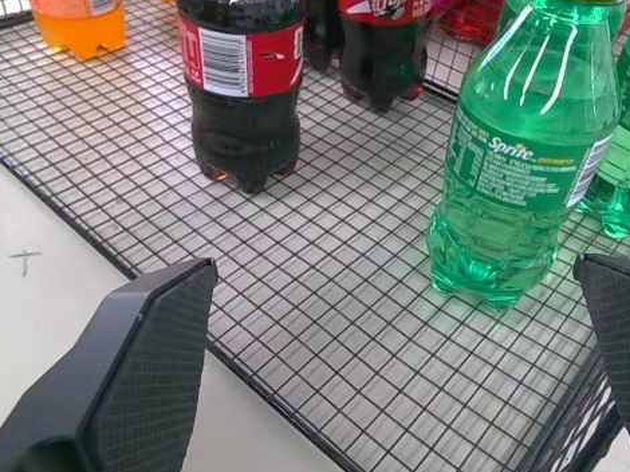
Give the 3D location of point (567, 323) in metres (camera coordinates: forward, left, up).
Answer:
(0.263, -0.130, -0.045)

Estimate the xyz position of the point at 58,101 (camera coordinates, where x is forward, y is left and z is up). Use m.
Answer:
(0.389, 0.183, 0.096)

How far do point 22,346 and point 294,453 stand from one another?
132 mm

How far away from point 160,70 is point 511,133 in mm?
320

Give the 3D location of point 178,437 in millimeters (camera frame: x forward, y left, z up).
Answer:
(81, 21, -31)

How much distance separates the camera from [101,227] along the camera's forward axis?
298 millimetres

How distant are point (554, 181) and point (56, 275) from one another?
0.777 ft

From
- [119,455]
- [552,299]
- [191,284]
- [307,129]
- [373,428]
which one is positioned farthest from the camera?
[307,129]

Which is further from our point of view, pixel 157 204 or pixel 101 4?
pixel 101 4

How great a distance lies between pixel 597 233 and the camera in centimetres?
30.8

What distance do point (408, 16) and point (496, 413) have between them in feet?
0.779

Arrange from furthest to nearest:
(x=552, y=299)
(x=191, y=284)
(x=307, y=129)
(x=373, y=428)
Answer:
(x=307, y=129) → (x=552, y=299) → (x=373, y=428) → (x=191, y=284)

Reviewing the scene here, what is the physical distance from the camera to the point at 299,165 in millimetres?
349

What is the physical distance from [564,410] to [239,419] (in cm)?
14.2

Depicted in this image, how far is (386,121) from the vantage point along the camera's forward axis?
391 millimetres

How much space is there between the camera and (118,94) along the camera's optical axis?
1.312 ft

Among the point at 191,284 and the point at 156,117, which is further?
the point at 156,117

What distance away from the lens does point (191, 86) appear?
0.280 m

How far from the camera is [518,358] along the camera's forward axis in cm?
24.8

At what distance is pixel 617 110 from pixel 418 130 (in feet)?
0.638

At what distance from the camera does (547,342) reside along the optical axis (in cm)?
25.5

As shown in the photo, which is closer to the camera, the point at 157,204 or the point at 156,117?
the point at 157,204

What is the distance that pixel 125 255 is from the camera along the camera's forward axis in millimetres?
283
